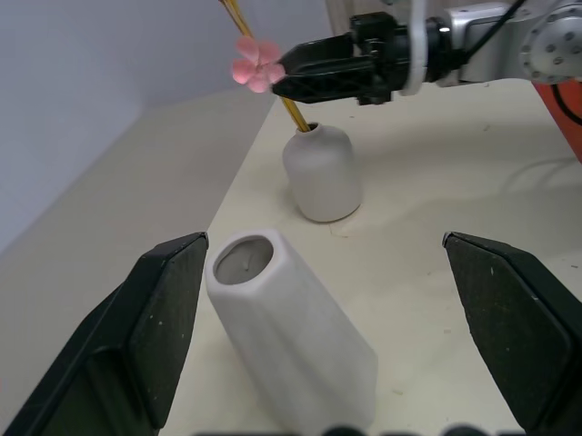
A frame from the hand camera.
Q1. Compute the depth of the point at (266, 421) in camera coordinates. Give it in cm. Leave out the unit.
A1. 24.1

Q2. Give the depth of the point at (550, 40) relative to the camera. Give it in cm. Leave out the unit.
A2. 24.3

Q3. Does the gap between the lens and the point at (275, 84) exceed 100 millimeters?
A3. Yep

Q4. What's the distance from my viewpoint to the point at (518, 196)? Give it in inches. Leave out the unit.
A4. 12.5

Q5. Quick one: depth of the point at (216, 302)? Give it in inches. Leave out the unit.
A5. 6.2

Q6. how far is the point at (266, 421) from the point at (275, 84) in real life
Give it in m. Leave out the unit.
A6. 0.246

